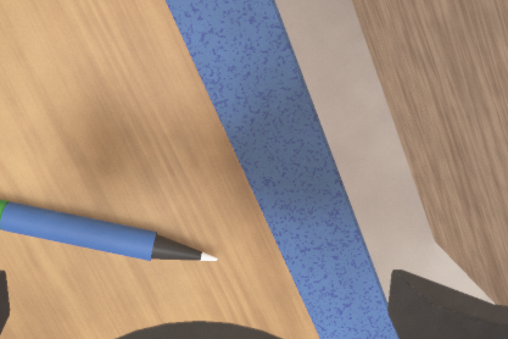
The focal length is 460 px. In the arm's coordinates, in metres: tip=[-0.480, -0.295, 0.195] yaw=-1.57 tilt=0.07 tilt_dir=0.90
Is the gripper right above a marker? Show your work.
Marker: at (83, 232)
Going straight down, the gripper lands at: (210, 170)
Gap right in the picture ~ -0.063 m
Gap up in the picture ~ -0.030 m
Picture right, in the arm's axes = (cos(yaw), sin(yaw)) = (cos(-1.57), sin(-1.57)) = (0.001, -1.000)
Picture up, in the arm's axes = (-sin(yaw), cos(yaw)) = (1.000, 0.001)
Move = gap right * picture right + gap up * picture up = -0.063 * (0.001, -1.000) + (-0.030) * (1.000, 0.001) = (-0.030, 0.063) m
Goal = tip + move = (-0.480, -0.295) + (-0.030, 0.063) = (-0.510, -0.232) m
Distance to move = sqrt((-0.030)**2 + 0.063**2) = 0.070 m
Lined up (within 0.02 m)? 0.070 >= 0.02, so no
